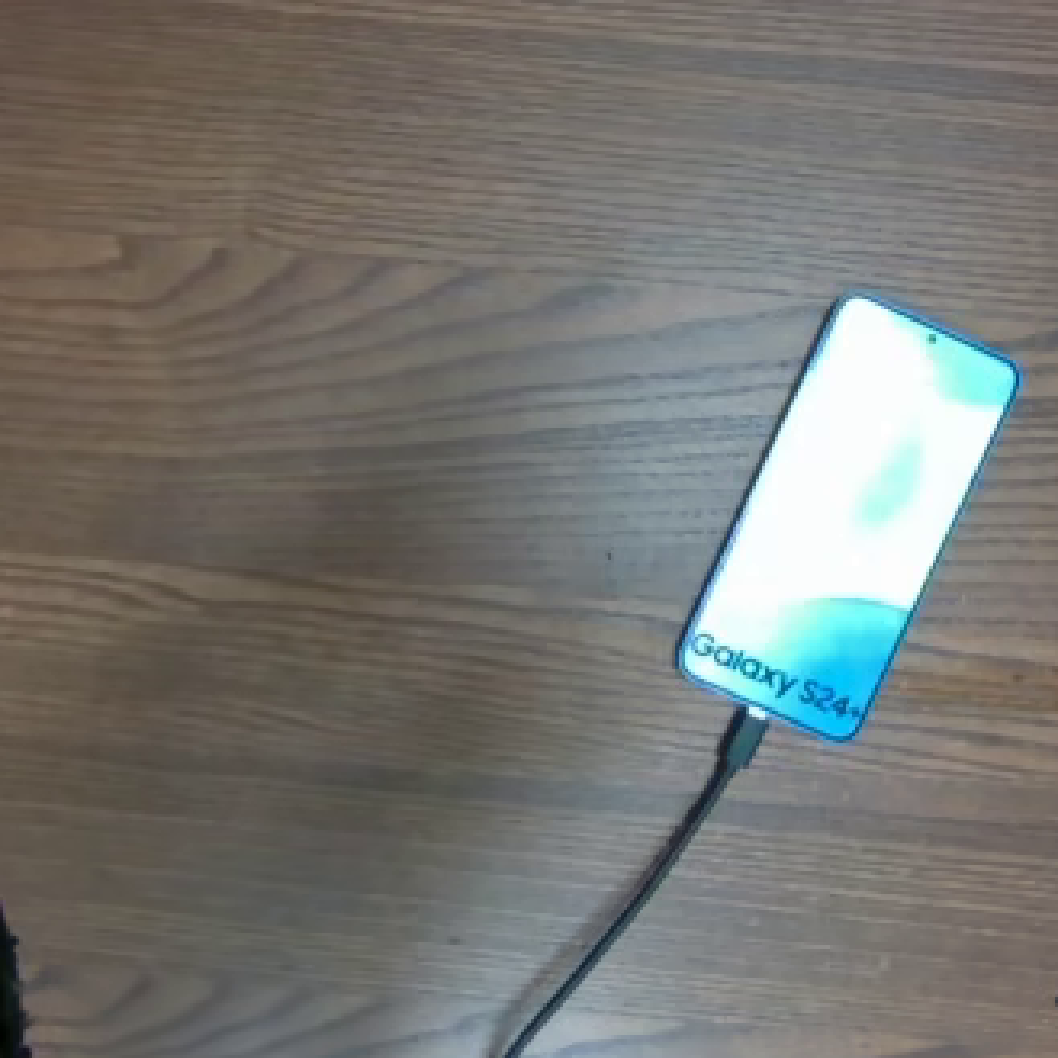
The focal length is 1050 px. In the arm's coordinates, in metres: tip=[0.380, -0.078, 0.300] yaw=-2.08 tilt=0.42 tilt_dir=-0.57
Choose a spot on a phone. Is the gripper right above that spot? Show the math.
Phone: at (889, 429)
Where the gripper would land: (497, 642)
Gap right in the picture: about 0.145 m
Gap up in the picture: about 0.082 m
Picture right, in the arm's axes = (cos(yaw), sin(yaw)) = (cos(-2.08), sin(-2.08)) = (-0.487, -0.873)
Picture up, in the arm's axes = (-sin(yaw), cos(yaw)) = (0.873, -0.487)
Move = gap right * picture right + gap up * picture up = 0.145 * (-0.487, -0.873) + 0.082 * (0.873, -0.487) = (0.001, -0.167) m
Goal = tip + move = (0.380, -0.078) + (0.001, -0.167) = (0.381, -0.245) m
Distance to move = sqrt(0.001^2 + (-0.167)^2) = 0.167 m
Lined up (within 0.02 m)? 0.167 >= 0.02, so no
